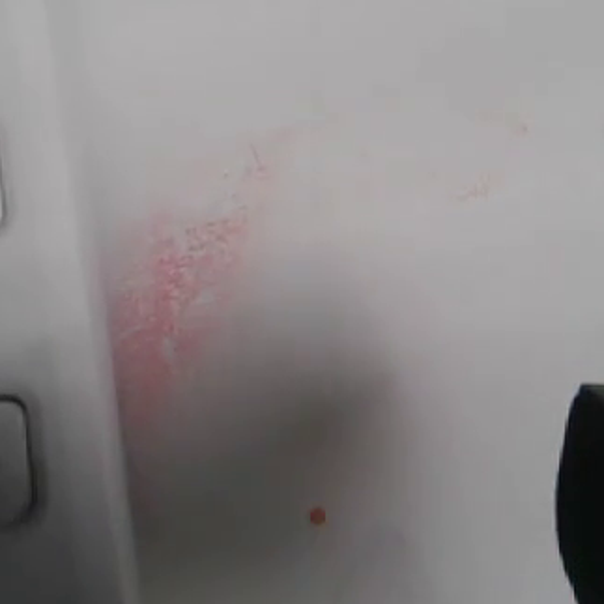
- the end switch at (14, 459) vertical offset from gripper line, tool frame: Up 0.2 inches
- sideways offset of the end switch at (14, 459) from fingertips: Left 1.3 inches
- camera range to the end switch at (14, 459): 4.7 inches
